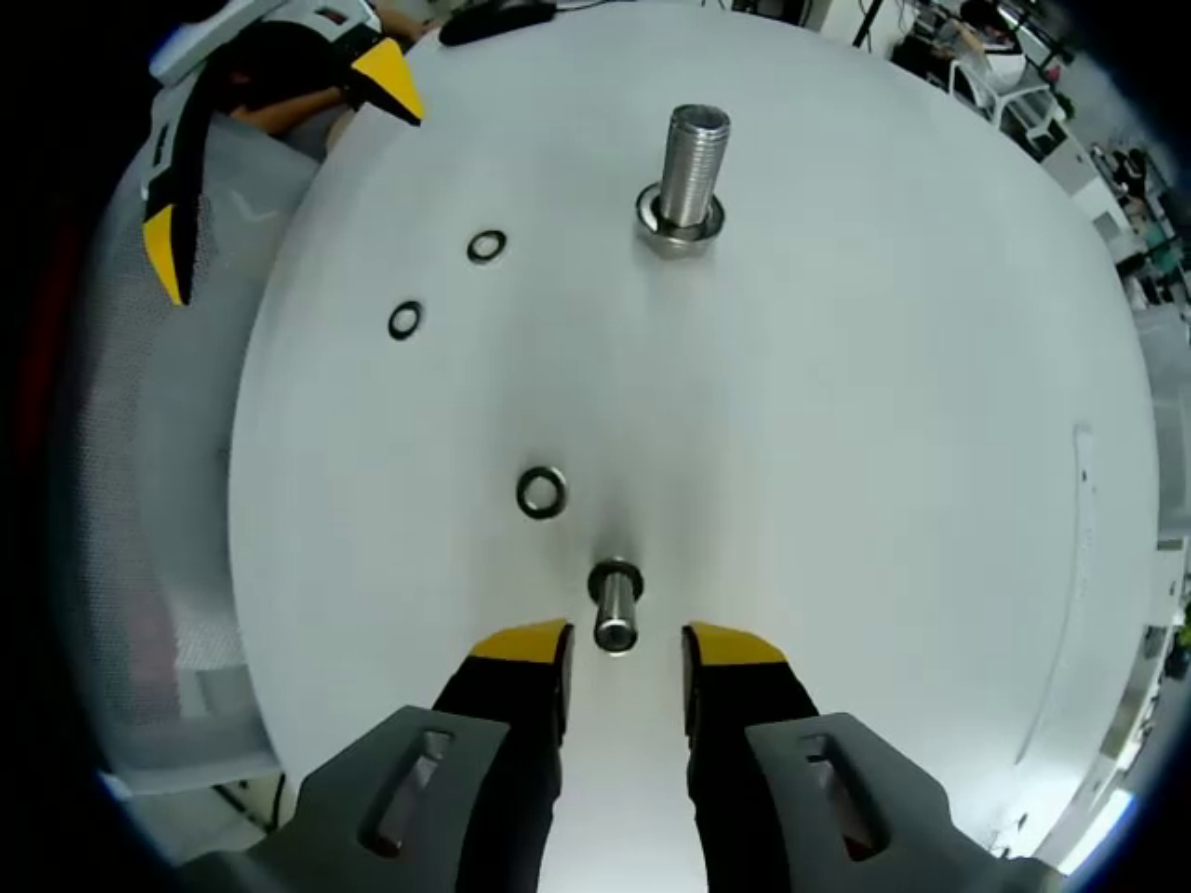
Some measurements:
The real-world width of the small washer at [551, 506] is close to 0.7in.
